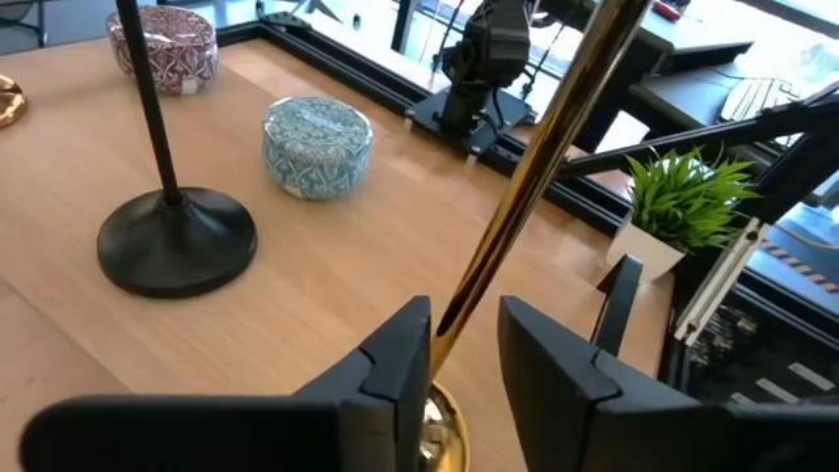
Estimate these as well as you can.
Suppose I mirror this picture across its horizontal axis. Would the gold stem at (612, 25) then appear on the right or left?
Answer:
right
Which side of the gold stem at (612, 25) would you tap to send it toward the middle of the picture, right or left?
Answer:
right
